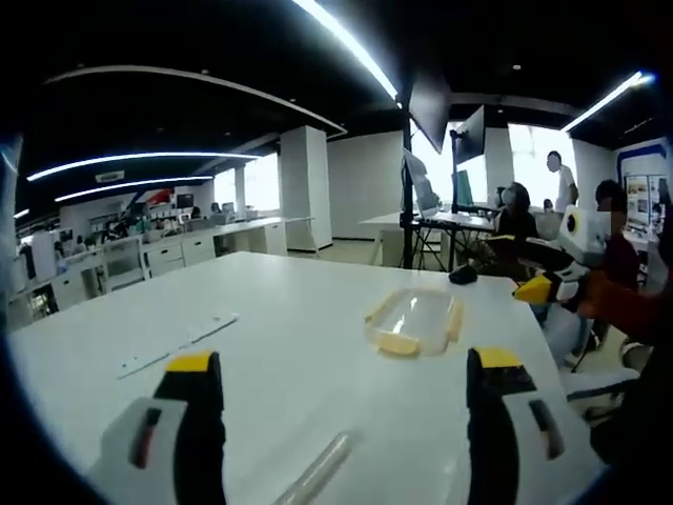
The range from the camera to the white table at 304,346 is 12.7 inches.
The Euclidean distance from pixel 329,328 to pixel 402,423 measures 8.8 inches.
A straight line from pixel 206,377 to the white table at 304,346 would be 10.7 inches long.
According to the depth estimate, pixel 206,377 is 2.7 inches from the camera.
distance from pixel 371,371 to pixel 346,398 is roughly 2.2 inches
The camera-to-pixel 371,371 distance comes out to 10.3 inches.
